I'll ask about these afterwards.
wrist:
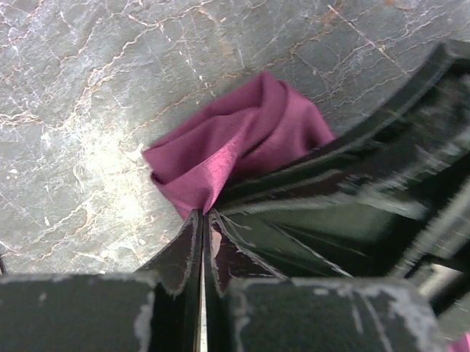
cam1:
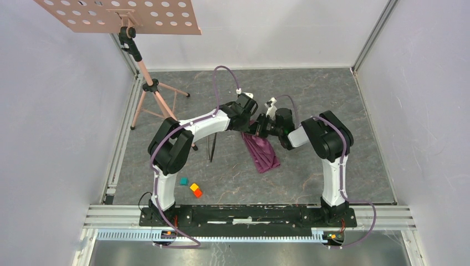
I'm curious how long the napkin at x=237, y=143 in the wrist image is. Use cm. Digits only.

8.4

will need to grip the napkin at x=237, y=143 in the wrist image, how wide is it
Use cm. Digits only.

4.2

